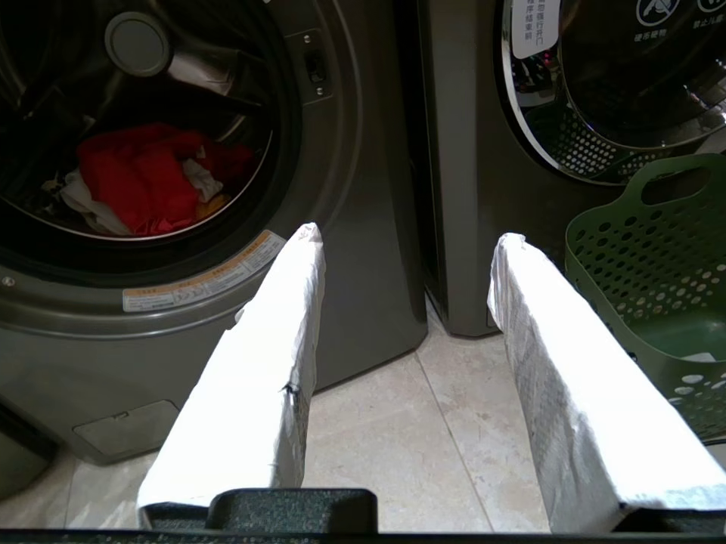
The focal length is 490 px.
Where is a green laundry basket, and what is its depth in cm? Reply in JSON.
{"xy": [705, 270], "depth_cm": 82.4}
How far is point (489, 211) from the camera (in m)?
0.709
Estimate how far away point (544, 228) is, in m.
0.757
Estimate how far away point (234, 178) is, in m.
0.900
